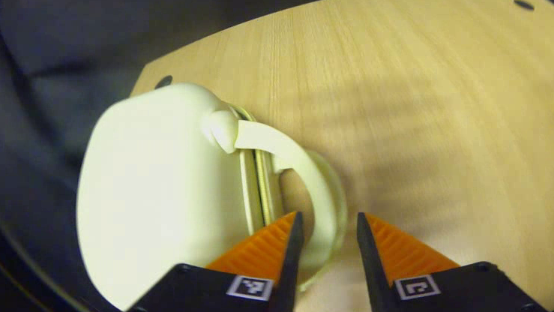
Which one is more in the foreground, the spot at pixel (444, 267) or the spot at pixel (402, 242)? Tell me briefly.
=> The spot at pixel (444, 267), it seems.
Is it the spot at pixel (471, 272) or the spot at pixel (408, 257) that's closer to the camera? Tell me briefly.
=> The spot at pixel (471, 272).
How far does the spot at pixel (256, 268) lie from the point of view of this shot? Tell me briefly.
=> The camera is 3 inches from the spot at pixel (256, 268).
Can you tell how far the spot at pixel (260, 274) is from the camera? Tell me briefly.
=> Roughly 3 inches from the viewpoint.
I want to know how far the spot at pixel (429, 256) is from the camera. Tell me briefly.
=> About 3 inches.
